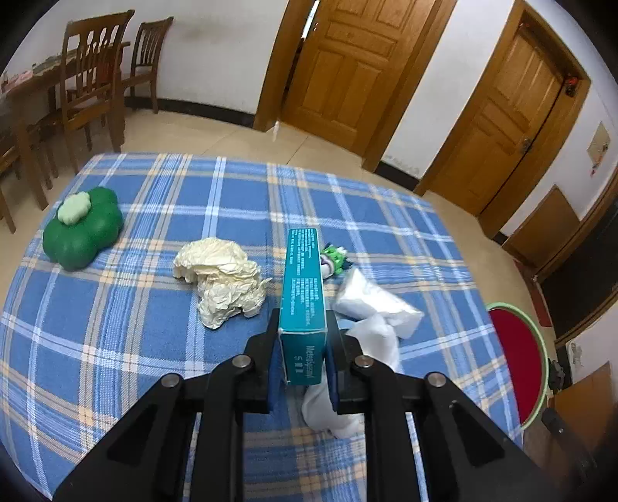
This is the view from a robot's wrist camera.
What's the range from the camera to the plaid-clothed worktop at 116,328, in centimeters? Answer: 12.6 cm
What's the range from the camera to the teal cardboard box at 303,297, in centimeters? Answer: 10.7 cm
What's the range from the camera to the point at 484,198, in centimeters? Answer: 177.2 cm
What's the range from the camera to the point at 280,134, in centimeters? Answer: 167.9 cm
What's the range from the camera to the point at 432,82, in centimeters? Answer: 106.4 cm
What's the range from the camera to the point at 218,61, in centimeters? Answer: 123.0 cm
